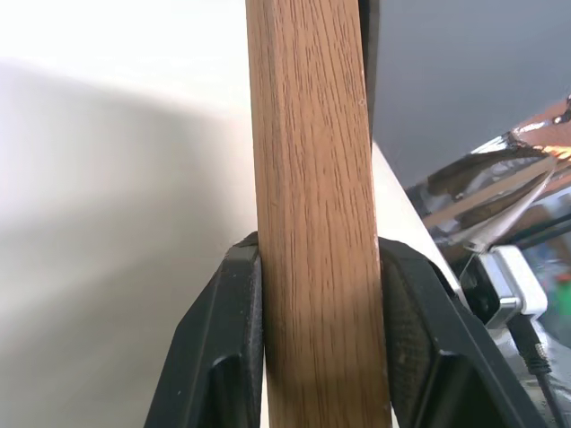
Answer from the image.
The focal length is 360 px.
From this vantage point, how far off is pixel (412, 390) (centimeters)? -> roughly 6.2 centimetres
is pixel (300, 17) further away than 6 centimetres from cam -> yes
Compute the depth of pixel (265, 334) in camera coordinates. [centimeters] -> roughly 7.9 centimetres
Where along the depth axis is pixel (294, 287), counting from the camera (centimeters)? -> roughly 7.3 centimetres
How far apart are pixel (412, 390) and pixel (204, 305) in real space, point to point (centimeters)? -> roughly 4.0 centimetres
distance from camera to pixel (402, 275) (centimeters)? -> roughly 7.0 centimetres
